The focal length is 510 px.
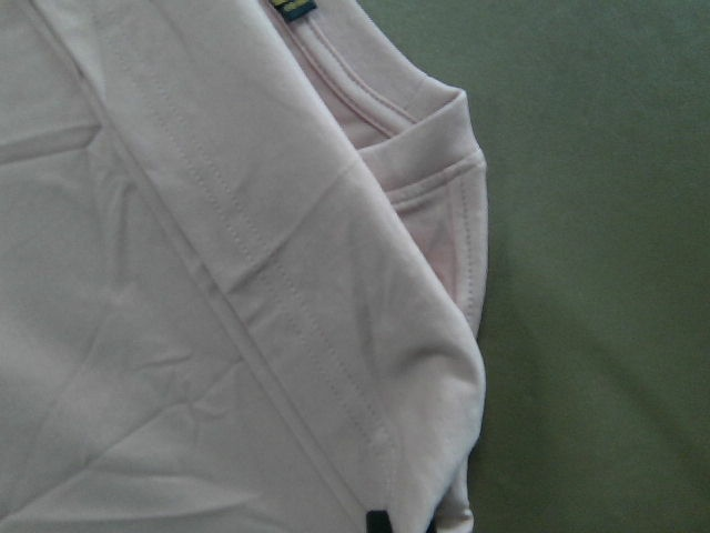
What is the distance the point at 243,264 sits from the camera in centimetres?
16.3

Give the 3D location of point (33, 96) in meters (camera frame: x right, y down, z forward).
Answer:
(-0.108, -0.056, 0.171)

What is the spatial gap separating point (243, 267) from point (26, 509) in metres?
0.103

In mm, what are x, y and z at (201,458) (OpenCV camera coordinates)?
(-48, 60, 160)

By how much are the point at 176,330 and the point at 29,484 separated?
67 mm

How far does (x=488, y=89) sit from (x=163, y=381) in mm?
139

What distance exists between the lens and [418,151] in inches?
6.42

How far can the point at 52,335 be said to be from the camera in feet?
0.543

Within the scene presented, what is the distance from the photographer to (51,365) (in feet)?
0.540

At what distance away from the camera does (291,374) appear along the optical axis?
0.160 m

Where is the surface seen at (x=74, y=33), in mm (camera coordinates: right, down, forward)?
(-94, -77, 170)

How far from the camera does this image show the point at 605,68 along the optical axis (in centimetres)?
16.4

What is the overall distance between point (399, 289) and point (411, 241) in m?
0.015

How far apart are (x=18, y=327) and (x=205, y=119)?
0.091 meters

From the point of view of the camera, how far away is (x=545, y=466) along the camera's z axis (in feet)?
0.509

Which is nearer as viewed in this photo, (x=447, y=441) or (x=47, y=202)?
(x=447, y=441)

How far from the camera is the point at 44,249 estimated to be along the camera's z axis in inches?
6.61

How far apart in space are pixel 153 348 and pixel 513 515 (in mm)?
122

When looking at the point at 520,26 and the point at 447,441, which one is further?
the point at 520,26

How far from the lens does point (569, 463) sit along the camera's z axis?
15.5 cm
